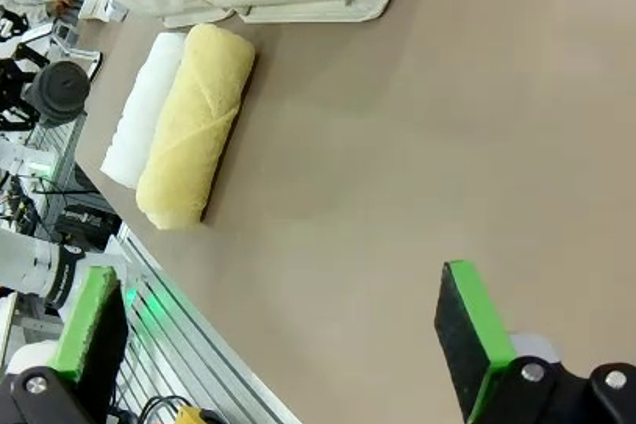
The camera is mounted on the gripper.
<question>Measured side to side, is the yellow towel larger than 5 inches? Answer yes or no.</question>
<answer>no</answer>
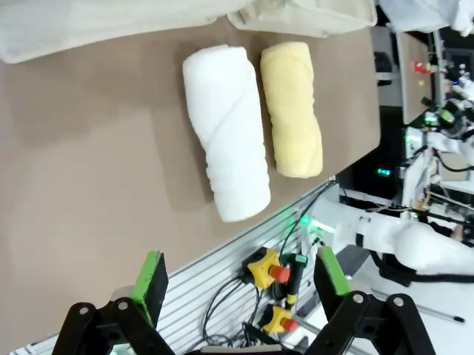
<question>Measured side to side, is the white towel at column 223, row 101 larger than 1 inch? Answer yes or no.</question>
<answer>yes</answer>
